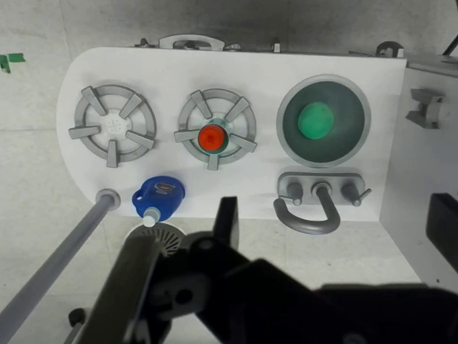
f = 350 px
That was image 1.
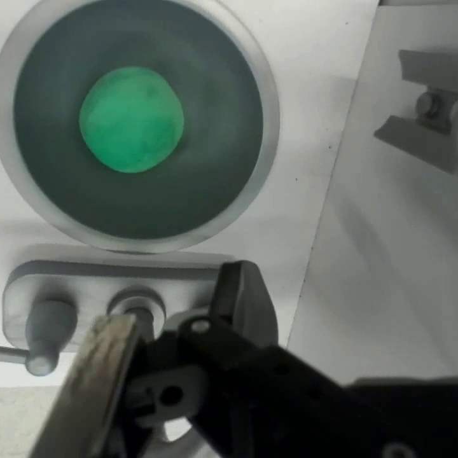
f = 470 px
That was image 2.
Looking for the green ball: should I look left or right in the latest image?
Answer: left
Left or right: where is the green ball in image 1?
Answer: right
